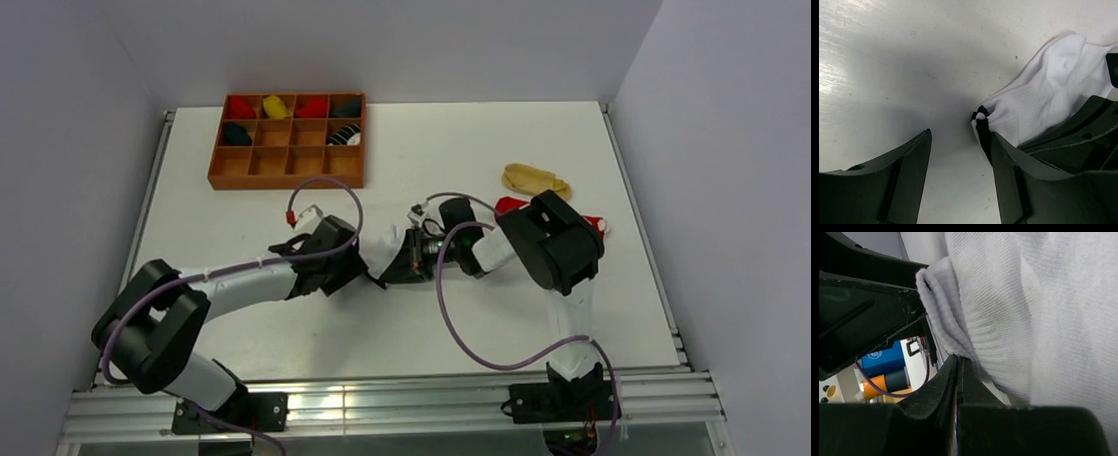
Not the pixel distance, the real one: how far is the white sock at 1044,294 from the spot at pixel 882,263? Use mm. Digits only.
154

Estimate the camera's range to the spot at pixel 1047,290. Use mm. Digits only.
74

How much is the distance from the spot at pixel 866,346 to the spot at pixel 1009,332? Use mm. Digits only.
96

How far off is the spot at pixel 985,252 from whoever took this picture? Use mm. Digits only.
97

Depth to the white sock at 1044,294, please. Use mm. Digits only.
76

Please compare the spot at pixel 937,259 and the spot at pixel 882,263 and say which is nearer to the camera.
spot at pixel 882,263

